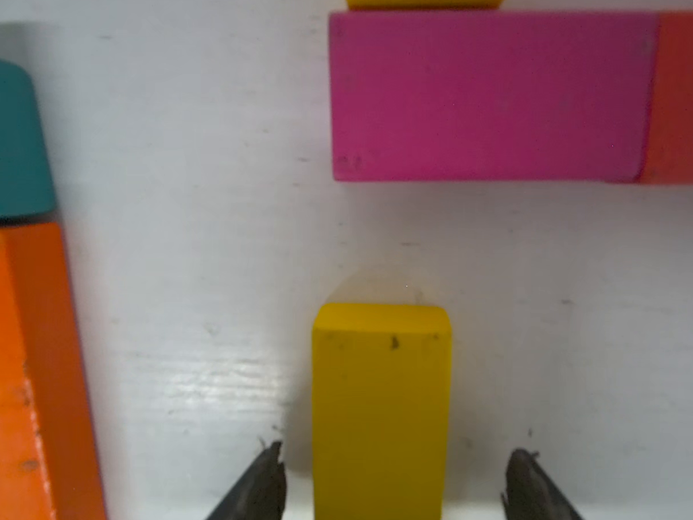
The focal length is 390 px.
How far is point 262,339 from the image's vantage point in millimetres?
100

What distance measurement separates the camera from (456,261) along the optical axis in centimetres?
9.1

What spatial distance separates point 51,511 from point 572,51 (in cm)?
14.6

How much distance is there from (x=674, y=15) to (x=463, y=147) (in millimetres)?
44

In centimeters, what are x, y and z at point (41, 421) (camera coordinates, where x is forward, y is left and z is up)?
(9.5, 6.8, -3.4)

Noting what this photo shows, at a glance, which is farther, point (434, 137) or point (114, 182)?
point (114, 182)

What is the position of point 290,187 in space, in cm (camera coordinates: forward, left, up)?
(9.1, 1.3, 1.6)

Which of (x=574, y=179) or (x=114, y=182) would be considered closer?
(x=574, y=179)

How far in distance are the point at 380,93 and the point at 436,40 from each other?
0.54 inches

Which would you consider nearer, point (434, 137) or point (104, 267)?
point (434, 137)

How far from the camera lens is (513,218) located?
0.089 metres

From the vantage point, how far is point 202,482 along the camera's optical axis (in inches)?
4.33

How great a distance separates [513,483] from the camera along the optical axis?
0.083 m

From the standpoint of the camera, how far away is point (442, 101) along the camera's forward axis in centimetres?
7.1

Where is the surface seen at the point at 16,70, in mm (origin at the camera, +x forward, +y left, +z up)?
(87, 68, 37)

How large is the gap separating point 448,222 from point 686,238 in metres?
0.058

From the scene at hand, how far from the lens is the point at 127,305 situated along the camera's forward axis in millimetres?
101

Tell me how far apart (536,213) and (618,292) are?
0.093ft

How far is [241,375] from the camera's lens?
0.337ft

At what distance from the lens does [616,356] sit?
0.303 feet

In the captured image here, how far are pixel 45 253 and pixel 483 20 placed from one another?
10.3 centimetres
